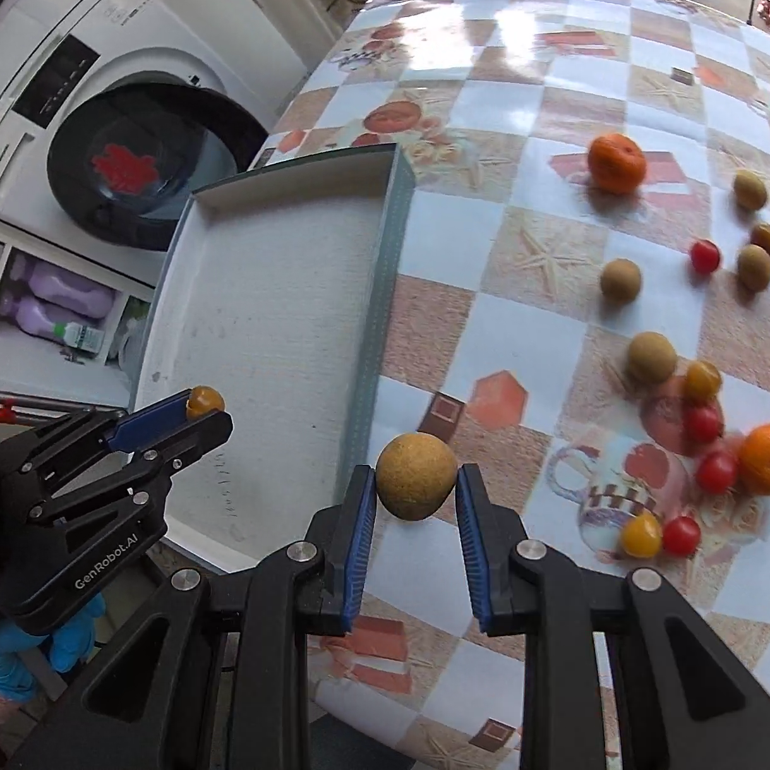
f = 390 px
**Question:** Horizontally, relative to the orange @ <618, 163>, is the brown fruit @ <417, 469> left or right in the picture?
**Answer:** left

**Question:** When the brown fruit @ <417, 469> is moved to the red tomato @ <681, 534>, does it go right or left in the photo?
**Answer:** right

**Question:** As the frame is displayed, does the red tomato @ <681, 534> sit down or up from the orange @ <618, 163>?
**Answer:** down

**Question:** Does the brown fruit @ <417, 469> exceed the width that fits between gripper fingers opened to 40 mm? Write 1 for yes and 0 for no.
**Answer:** 0

